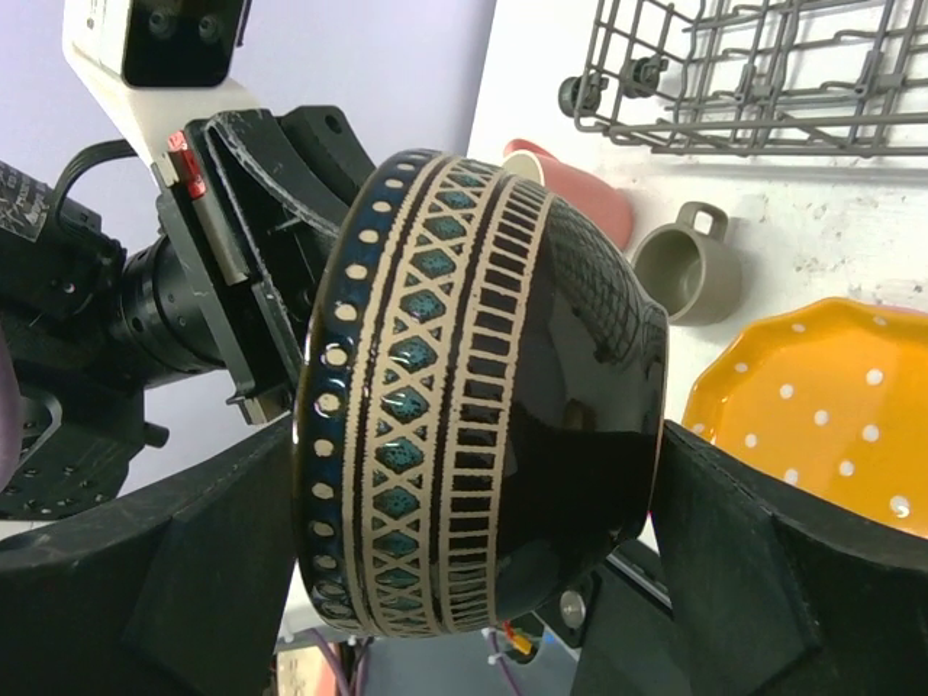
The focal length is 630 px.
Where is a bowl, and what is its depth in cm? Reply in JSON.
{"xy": [485, 376], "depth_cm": 10.3}
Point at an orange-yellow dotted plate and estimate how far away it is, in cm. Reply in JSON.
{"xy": [847, 398], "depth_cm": 31.4}
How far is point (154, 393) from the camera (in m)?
0.670
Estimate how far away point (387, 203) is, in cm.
11.0
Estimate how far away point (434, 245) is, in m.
0.107
